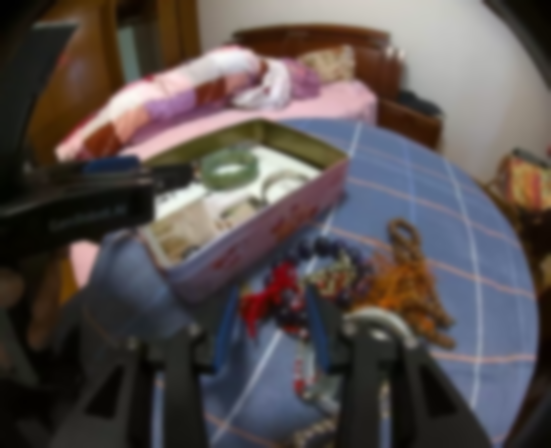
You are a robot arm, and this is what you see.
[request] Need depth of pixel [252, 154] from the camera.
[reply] 24.0 centimetres.
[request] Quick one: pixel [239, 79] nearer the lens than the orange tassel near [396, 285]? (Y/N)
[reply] N.
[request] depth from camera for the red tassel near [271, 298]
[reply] 13.5 centimetres.
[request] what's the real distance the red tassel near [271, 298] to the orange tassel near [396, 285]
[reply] 9.2 centimetres.
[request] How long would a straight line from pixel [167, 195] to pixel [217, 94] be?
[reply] 84.9 centimetres.
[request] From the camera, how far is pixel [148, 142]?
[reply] 70.4 centimetres.
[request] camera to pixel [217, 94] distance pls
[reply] 79.9 centimetres.
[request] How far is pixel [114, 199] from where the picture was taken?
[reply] 6.8 centimetres.
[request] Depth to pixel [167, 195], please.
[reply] 21.5 centimetres.
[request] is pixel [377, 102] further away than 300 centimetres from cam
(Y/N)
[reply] N.
